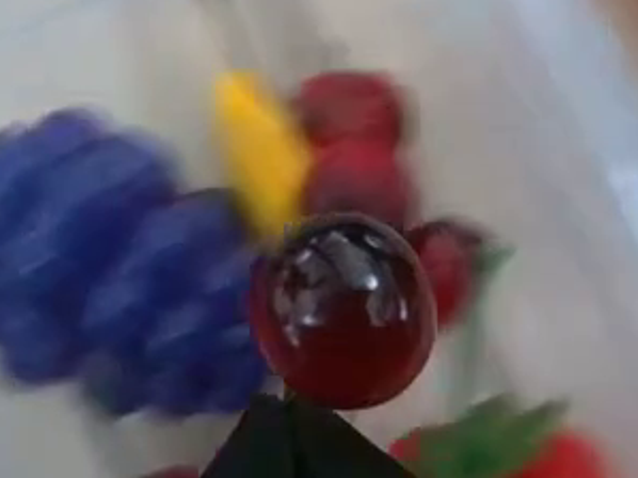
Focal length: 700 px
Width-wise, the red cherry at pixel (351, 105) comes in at 2.0 centimeters.
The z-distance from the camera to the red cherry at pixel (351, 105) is 12.6 centimeters.
